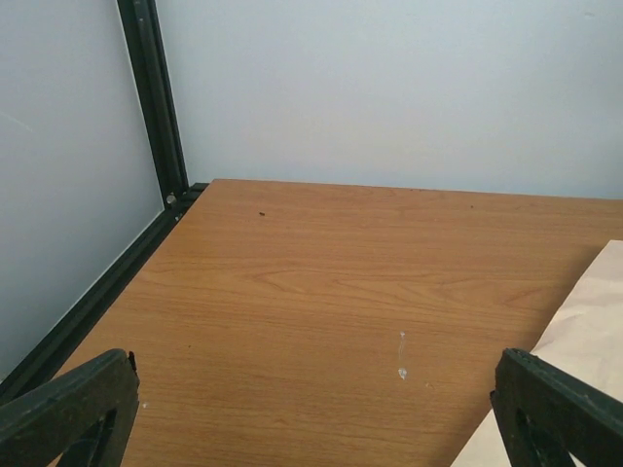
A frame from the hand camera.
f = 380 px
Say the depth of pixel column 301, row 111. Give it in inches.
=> 18.3 inches.
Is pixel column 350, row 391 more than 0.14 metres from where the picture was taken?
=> Yes.
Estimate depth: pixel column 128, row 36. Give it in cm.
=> 42.4 centimetres.
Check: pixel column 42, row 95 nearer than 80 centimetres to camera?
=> Yes.
